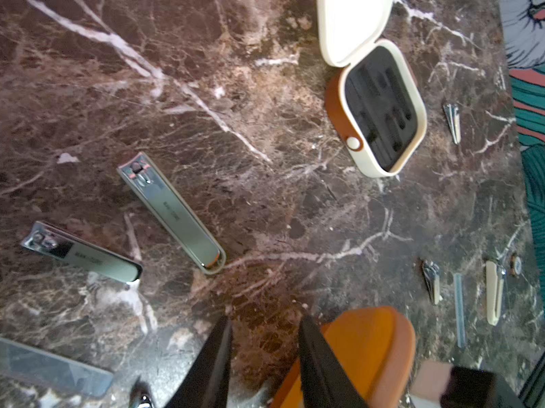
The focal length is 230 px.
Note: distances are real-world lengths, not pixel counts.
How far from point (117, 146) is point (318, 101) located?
165mm

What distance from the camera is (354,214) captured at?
0.753ft

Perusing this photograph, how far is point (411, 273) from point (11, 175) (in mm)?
345

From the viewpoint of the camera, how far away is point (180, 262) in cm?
15.0

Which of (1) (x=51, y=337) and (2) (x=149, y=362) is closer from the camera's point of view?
(1) (x=51, y=337)

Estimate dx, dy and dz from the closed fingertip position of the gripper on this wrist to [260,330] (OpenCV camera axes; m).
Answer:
(-0.006, 0.043, 0.082)

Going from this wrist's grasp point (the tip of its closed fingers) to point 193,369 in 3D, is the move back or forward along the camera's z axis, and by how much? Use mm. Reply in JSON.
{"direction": "back", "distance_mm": 29}

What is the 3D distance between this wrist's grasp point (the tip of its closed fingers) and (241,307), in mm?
80

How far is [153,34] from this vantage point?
144mm

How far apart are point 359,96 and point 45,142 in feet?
0.777

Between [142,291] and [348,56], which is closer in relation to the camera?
[142,291]

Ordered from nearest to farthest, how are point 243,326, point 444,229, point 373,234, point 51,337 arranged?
point 51,337, point 243,326, point 373,234, point 444,229

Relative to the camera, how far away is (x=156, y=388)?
14.2cm

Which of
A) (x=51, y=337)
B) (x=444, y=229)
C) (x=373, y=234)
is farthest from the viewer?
(x=444, y=229)

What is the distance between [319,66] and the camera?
0.694ft

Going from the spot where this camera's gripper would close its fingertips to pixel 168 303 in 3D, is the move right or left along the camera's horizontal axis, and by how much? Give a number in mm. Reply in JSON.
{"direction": "left", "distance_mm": 63}

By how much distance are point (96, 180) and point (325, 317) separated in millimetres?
201

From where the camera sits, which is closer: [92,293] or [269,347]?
[92,293]

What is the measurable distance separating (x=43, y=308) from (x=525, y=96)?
74.6 cm

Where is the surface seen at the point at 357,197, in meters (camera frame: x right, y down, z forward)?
(0.084, -0.007, 0.232)

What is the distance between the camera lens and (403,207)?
0.877 feet

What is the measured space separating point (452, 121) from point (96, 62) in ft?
1.295

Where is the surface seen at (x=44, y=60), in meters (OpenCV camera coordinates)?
(-0.125, -0.074, 0.118)

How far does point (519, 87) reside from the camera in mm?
463

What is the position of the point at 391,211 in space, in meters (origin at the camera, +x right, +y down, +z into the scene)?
(0.130, 0.007, 0.257)

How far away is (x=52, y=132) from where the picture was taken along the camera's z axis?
119 mm

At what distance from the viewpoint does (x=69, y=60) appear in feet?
0.404
